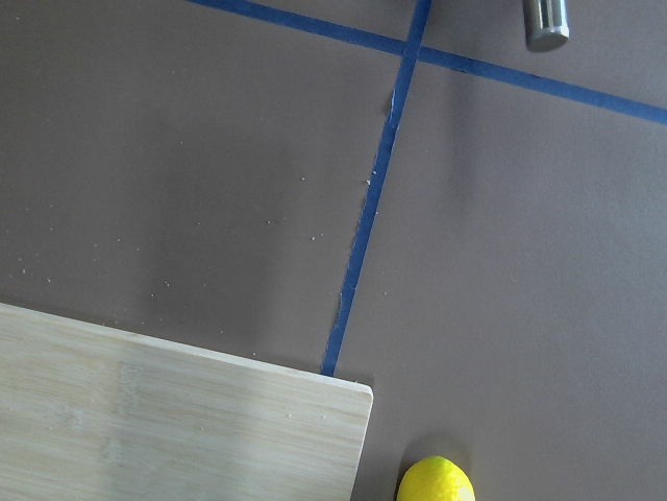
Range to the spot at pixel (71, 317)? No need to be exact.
35 centimetres
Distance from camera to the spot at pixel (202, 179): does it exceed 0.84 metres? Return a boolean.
false
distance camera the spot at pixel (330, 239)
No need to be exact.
35 centimetres
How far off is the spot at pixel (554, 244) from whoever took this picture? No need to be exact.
35 centimetres
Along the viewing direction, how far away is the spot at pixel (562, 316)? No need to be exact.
35 centimetres
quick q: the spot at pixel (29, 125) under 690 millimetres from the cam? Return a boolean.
true
